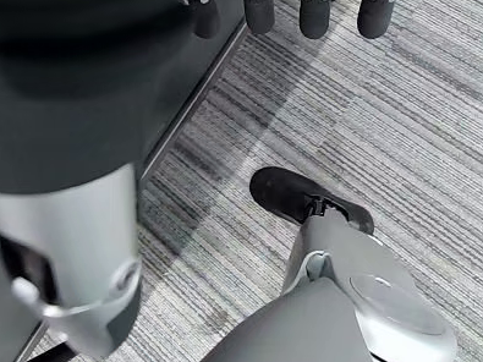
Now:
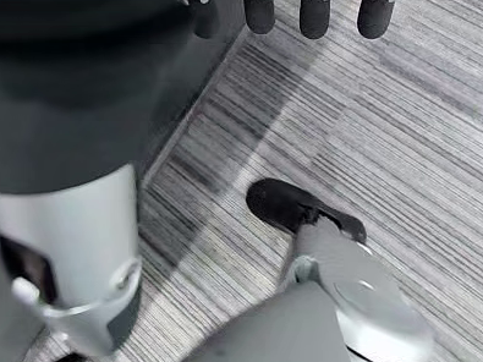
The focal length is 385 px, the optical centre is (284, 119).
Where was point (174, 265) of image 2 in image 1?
[175, 254]
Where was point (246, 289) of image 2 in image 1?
[249, 277]
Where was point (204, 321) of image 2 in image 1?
[206, 308]
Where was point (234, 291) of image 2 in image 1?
[236, 280]
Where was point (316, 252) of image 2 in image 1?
[328, 246]
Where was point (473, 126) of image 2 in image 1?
out of view
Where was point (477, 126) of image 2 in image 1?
out of view
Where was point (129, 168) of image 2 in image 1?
on the gripper
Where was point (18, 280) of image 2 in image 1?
on the gripper
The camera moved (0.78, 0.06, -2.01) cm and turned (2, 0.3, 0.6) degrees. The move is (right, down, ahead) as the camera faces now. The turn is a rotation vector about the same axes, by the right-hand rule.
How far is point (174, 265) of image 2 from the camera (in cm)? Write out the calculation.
Match in image 1: (175, 254)
Lens distortion: small
With the camera's turn undone = (175, 254) rotated by (-2, -0.3, -0.6) degrees = (173, 271)
Parallax in y = 271 − 265 = 6 px, too small to triangulate
Estimated depth ≈ 63.4 cm
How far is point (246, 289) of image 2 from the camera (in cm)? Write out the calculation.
Match in image 1: (249, 277)
Lens distortion: small
With the camera's turn undone = (249, 277) rotated by (-2, -0.3, -0.6) degrees = (248, 293)
Parallax in y = 293 − 289 = 4 px, too small to triangulate
Estimated depth ≈ 60.1 cm
